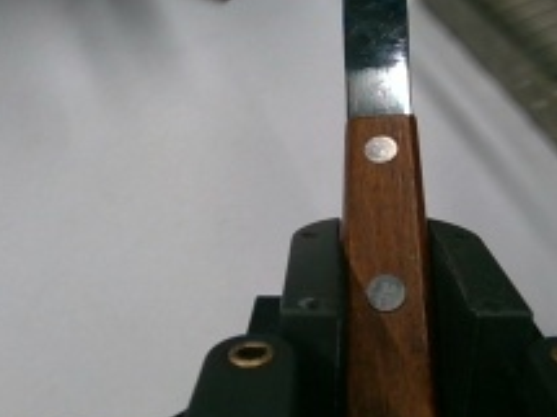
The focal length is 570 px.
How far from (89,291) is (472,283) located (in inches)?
7.26

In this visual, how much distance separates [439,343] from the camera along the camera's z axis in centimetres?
7.9

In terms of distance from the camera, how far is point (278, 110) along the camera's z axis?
0.264 meters

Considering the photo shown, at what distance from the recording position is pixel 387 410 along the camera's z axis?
0.237 ft

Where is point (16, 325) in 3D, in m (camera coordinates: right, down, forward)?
(-0.101, 0.045, 0.225)

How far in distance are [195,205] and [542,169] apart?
5.65 inches

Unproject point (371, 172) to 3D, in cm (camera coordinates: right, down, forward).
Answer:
(1.6, -0.6, 9.5)

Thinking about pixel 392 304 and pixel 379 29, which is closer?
pixel 392 304

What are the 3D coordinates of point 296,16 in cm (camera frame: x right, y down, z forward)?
(1.0, -10.1, 29.9)

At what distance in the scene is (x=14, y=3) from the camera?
1.145ft

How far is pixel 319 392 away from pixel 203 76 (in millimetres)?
235

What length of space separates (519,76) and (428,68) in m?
0.047

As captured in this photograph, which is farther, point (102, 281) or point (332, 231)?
point (102, 281)

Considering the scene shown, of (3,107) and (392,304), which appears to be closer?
(392,304)

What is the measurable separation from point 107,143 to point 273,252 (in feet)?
0.341

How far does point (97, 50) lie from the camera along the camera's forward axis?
31.2 cm

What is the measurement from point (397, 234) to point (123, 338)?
0.505 feet

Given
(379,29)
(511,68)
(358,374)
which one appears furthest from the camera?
(511,68)

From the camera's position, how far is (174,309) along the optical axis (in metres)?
0.216

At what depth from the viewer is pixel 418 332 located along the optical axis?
0.077 m

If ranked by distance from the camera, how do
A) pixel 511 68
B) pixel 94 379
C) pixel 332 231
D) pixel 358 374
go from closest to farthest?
pixel 358 374, pixel 332 231, pixel 94 379, pixel 511 68

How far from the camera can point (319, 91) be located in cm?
26.5

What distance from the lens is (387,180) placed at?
0.093 m
